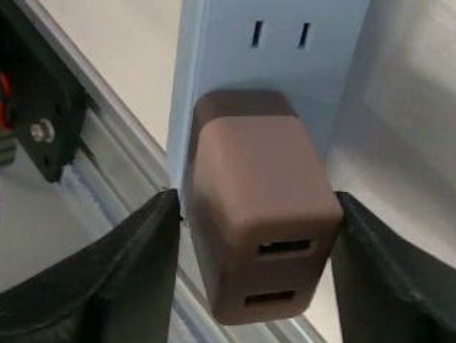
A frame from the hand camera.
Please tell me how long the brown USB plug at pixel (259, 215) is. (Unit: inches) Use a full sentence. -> Along its longest axis, the brown USB plug at pixel (259, 215) measures 2.3 in.
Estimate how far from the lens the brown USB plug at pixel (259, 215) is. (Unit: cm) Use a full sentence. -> From the lens, the brown USB plug at pixel (259, 215) is about 11.7 cm away.
